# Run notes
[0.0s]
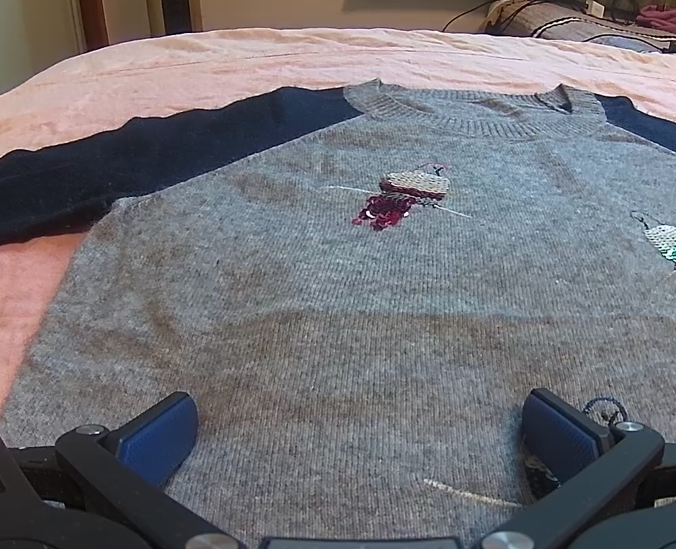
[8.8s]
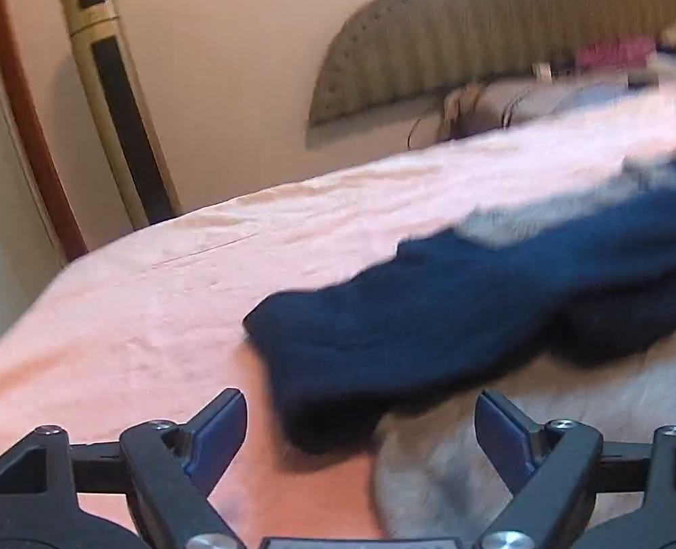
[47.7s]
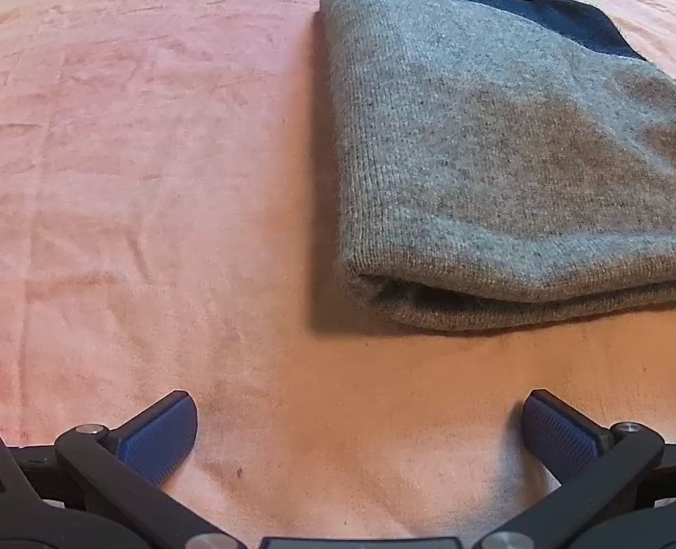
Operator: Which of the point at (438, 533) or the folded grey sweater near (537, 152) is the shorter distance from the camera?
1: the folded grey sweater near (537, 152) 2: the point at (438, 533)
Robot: 2
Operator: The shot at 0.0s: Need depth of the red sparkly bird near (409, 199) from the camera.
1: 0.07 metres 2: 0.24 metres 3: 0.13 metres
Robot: 2
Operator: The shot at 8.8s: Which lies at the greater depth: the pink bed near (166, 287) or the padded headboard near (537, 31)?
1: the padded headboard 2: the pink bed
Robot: 1
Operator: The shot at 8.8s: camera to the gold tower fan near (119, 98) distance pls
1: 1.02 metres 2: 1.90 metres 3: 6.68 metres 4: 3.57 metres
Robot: 1
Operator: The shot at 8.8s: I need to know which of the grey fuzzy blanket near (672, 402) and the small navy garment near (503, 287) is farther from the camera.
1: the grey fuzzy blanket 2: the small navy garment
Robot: 2
